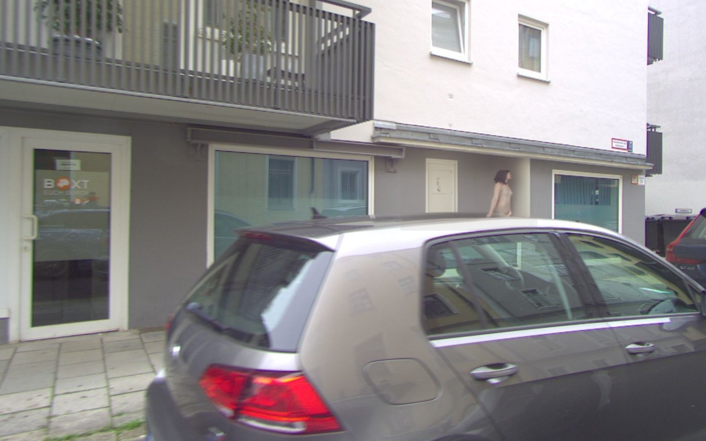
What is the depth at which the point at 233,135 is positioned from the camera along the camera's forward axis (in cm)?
560

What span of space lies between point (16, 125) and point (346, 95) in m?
3.27

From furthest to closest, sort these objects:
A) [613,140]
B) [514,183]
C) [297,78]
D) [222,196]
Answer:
[613,140] → [514,183] → [222,196] → [297,78]

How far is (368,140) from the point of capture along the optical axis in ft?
21.9

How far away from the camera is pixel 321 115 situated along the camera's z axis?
4.66m

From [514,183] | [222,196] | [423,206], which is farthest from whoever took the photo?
[514,183]

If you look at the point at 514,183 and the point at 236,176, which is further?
the point at 514,183

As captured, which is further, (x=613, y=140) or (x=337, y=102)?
(x=613, y=140)

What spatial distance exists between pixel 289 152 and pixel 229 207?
1.04 m

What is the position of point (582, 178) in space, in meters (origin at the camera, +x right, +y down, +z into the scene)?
(4.80, -0.84, 9.75)

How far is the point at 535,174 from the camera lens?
28.3ft

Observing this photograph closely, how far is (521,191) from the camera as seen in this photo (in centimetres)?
844

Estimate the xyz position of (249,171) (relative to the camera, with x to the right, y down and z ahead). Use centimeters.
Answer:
(-136, -62, 609)

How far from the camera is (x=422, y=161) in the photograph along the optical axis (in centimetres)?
720

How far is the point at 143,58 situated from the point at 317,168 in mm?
3105

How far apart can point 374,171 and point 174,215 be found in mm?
2797

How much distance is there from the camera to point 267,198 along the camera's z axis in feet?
20.3

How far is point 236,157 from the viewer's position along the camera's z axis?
590 centimetres

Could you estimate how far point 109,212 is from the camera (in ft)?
16.6

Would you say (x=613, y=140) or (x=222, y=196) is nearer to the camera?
(x=222, y=196)

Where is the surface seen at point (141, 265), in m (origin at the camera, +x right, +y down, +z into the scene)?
(-2.33, 0.47, 5.16)

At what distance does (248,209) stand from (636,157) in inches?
349

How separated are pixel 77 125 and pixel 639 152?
35.5 ft
